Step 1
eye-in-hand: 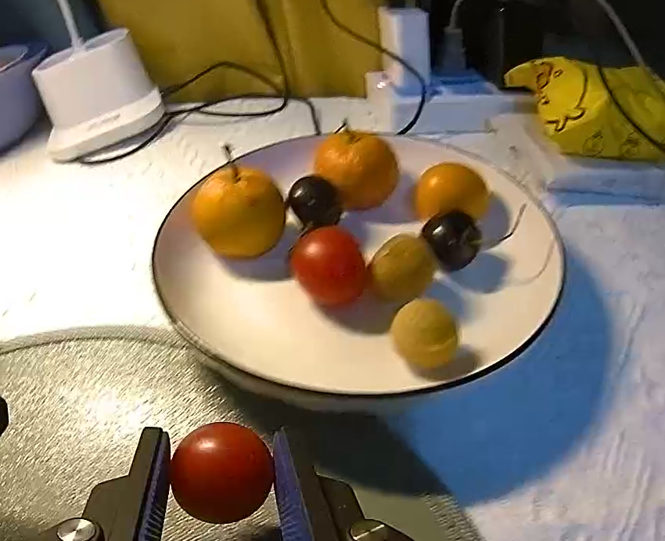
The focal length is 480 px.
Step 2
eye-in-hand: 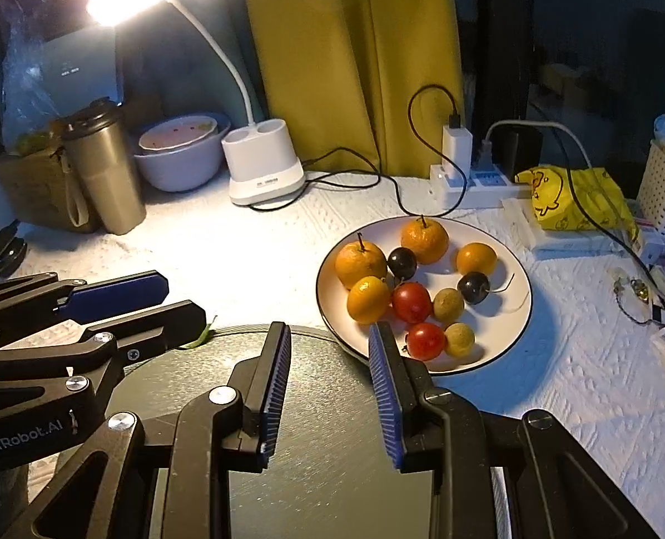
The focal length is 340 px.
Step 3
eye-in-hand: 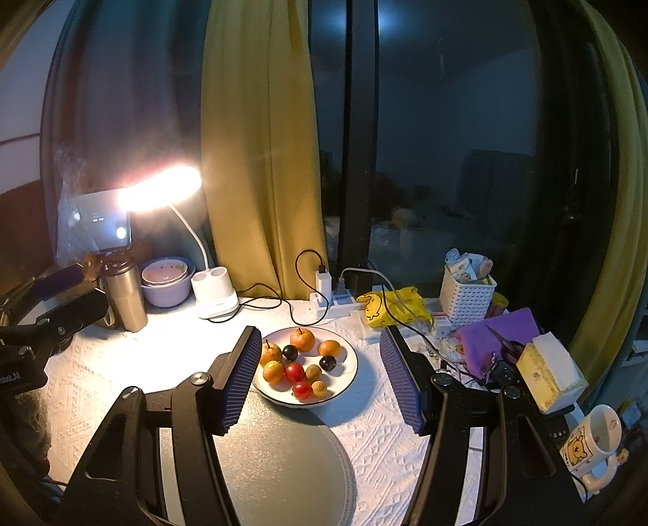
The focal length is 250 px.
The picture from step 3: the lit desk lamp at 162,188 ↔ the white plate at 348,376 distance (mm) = 431
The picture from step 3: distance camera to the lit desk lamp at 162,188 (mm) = 337
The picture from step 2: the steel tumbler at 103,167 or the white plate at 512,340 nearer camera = white plate
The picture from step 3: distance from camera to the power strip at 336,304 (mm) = 542
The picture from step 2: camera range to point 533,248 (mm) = 306
